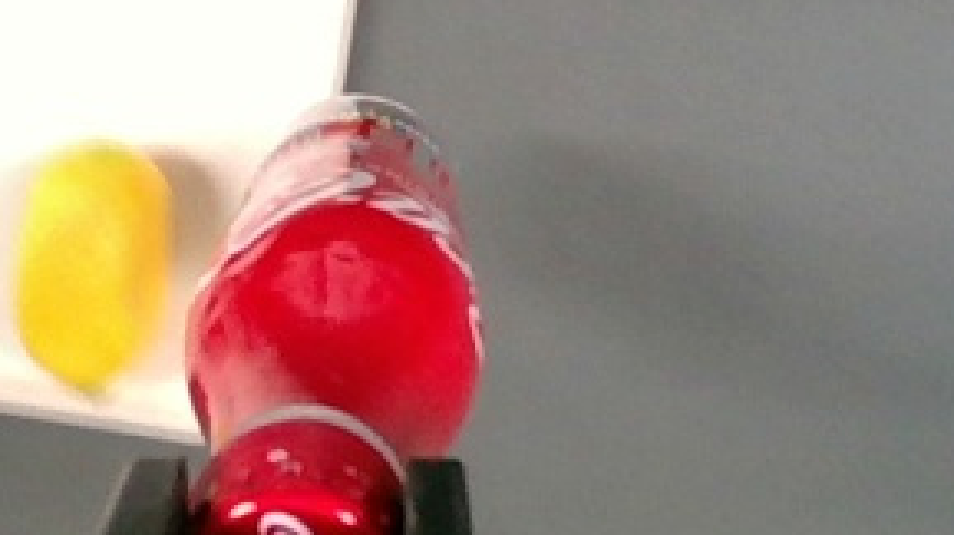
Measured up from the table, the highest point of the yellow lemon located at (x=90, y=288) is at 1.9 inches.
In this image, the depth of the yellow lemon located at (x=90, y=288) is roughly 15.6 inches.
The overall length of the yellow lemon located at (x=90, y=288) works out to 3.1 inches.
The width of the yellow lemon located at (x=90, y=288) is 1.9 inches.
